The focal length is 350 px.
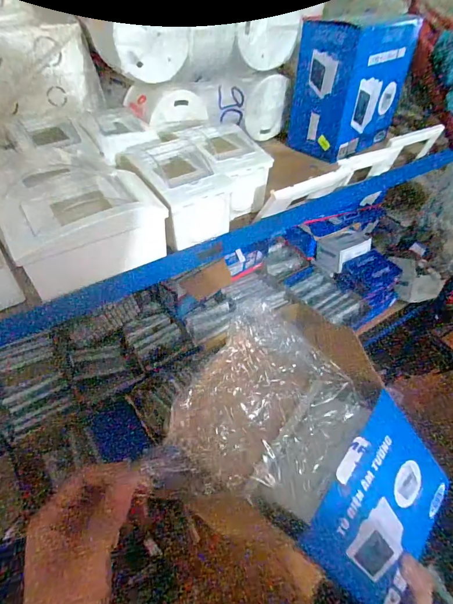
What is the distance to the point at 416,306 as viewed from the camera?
42.53 inches

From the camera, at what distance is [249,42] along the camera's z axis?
1.538 ft

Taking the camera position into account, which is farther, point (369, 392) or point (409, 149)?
point (409, 149)

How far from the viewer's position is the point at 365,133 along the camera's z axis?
55.5 cm

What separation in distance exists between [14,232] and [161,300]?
1.978ft

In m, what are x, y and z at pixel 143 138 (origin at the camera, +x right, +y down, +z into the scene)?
(-0.098, -0.191, 0.416)

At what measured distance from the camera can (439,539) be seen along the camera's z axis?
1044mm

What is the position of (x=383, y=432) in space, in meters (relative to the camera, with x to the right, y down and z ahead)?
(0.143, 0.120, 0.324)

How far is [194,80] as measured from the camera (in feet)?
1.518

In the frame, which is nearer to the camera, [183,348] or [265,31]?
[265,31]

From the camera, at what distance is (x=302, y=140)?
554 millimetres

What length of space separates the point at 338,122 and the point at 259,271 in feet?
1.893

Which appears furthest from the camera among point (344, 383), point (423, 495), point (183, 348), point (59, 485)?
point (183, 348)

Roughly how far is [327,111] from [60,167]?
372 millimetres

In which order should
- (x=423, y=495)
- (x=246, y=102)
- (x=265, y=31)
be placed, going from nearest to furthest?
(x=423, y=495)
(x=265, y=31)
(x=246, y=102)

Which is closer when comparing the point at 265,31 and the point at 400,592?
the point at 400,592

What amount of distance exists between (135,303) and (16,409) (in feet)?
1.085

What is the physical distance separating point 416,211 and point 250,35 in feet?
3.074

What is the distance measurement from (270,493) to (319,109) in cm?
50.2

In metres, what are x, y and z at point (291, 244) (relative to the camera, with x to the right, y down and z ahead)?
(0.197, -0.176, 1.082)

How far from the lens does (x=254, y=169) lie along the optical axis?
38.2cm

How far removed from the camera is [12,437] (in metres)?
0.689

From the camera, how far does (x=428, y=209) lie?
115.4cm
